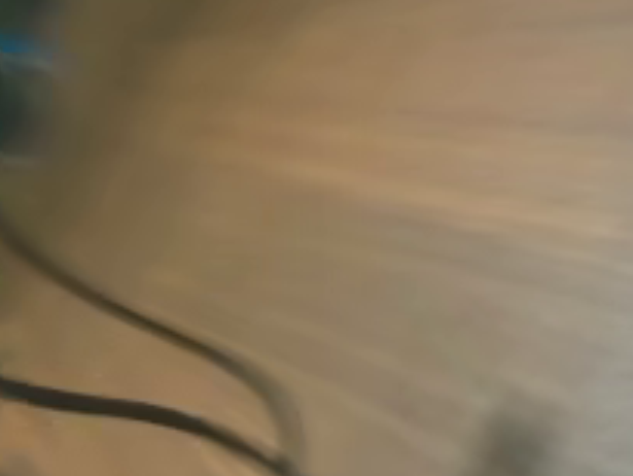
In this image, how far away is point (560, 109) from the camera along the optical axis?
1.402 feet

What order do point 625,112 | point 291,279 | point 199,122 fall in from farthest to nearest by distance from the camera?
1. point 199,122
2. point 291,279
3. point 625,112

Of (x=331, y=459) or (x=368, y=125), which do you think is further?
(x=368, y=125)

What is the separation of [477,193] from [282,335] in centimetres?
12.0

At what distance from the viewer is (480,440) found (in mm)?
357

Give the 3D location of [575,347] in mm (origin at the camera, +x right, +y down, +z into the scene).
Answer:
(86, 37, 350)

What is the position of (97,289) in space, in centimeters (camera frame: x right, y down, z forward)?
(-15.7, 3.6, 70.1)

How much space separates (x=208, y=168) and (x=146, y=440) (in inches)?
8.08

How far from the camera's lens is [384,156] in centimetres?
50.9

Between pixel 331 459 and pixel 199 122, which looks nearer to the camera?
pixel 331 459

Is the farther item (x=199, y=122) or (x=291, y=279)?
(x=199, y=122)

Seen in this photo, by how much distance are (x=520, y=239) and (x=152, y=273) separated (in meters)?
0.306

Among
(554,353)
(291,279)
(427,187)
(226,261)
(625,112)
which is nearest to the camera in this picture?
(554,353)

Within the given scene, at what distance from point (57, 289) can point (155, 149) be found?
13.3 cm

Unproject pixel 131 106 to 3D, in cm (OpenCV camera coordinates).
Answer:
(-16.4, -11.5, 86.9)

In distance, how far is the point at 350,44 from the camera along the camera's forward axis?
1.999 feet

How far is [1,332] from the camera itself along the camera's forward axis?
81.2cm

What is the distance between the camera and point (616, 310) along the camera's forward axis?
0.346 metres

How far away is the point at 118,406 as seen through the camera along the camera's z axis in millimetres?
580

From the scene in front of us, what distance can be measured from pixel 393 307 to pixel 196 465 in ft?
0.427

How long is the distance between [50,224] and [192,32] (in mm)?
208

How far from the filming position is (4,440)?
0.677 metres

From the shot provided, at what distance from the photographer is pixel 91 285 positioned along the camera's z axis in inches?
28.16
